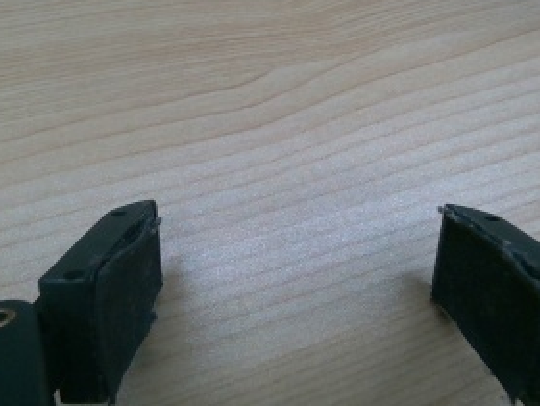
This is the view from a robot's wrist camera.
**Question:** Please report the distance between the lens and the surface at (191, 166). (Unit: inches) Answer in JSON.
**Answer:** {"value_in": 5}

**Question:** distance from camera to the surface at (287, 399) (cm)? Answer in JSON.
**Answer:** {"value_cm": 10}

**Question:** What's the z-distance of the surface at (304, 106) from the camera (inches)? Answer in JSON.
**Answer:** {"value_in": 6}

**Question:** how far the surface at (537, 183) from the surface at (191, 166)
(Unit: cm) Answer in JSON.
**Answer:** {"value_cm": 11}

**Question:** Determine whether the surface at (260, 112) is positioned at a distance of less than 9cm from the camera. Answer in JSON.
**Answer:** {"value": false}

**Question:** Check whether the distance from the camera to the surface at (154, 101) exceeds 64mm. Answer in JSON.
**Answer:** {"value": true}

